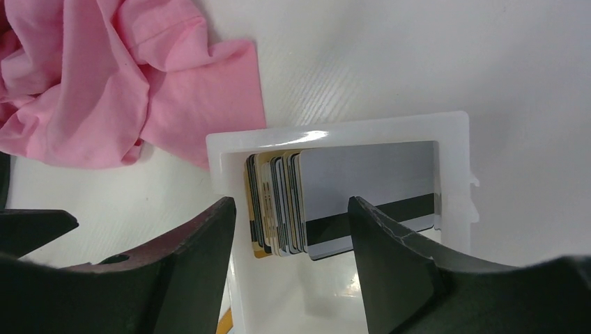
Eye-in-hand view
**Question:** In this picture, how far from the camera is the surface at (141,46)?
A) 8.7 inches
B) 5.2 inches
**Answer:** A

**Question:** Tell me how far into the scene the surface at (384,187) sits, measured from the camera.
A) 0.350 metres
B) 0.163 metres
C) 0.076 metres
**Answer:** B

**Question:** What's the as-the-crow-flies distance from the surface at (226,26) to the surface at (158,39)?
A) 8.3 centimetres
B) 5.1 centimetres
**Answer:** B

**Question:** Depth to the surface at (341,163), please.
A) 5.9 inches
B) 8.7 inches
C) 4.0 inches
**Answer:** A

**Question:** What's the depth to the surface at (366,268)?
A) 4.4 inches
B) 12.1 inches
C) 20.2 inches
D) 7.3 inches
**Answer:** A

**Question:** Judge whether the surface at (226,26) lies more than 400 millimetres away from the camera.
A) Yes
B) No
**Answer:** B

